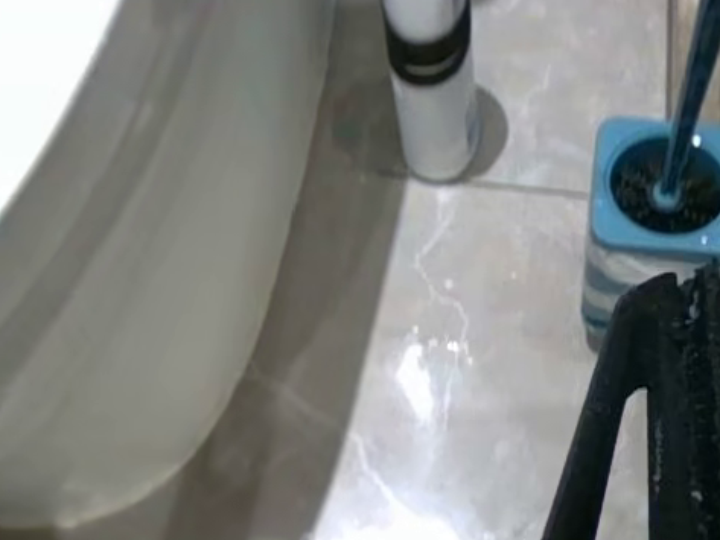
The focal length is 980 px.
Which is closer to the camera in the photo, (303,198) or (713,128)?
(713,128)

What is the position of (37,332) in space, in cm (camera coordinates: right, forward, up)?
(-14.5, 49.5, -3.0)

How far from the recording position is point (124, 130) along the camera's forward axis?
484mm

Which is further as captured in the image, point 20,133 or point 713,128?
point 713,128

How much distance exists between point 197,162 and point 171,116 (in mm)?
85

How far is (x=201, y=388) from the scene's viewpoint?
761 mm

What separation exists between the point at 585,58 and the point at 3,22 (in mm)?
595

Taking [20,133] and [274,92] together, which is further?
[274,92]

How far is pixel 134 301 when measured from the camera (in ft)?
1.991

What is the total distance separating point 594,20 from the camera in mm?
938

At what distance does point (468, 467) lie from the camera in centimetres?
75.2

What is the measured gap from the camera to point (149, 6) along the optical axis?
0.470 meters

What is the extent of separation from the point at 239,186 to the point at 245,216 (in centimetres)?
3.5

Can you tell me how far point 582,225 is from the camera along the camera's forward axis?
0.837m

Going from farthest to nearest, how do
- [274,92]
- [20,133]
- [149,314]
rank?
[274,92]
[149,314]
[20,133]

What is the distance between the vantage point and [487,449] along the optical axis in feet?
2.482

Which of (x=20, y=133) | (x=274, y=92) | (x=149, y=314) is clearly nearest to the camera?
(x=20, y=133)

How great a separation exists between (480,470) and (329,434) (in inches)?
4.80

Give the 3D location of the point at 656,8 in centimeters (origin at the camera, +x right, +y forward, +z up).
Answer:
(28.6, 93.6, 25.6)

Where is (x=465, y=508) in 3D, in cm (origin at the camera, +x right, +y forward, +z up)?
(7.8, 73.7, -18.2)

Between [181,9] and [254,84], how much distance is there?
0.924 feet

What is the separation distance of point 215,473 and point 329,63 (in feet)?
1.304

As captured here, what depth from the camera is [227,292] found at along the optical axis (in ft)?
2.497
